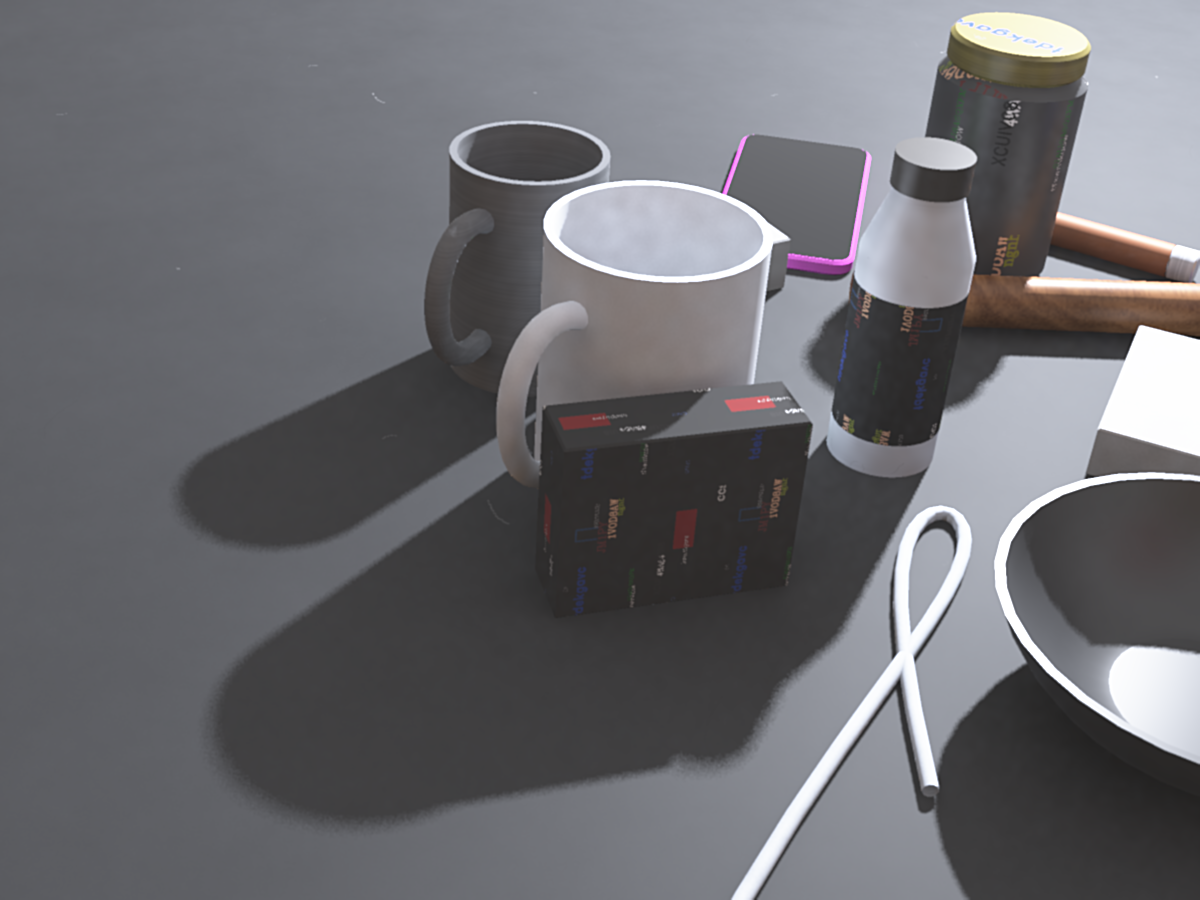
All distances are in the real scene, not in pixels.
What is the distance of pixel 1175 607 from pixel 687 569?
176mm

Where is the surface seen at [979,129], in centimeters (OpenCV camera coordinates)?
(17.7, -15.0, 72.5)

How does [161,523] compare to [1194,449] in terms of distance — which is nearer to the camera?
[161,523]

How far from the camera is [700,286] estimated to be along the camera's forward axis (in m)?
0.530

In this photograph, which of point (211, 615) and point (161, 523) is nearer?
point (211, 615)

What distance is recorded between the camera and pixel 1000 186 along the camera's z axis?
2.412 feet

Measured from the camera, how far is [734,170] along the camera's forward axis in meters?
0.858

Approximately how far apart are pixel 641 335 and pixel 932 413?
0.474ft

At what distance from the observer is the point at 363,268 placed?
75.3cm

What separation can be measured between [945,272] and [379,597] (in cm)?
24.0

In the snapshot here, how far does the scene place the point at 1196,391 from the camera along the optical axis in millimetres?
656

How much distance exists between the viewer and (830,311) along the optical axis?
2.443 feet

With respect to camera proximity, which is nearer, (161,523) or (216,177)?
(161,523)

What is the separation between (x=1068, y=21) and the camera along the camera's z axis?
3.754 feet

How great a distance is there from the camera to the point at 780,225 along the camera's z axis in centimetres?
80.2

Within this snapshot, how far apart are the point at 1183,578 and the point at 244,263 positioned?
448 mm

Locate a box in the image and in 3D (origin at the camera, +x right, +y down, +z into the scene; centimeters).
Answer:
(669,496), at (2.4, 1.6, 52.6)

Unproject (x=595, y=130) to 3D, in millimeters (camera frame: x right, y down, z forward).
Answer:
(-3, -188, 916)
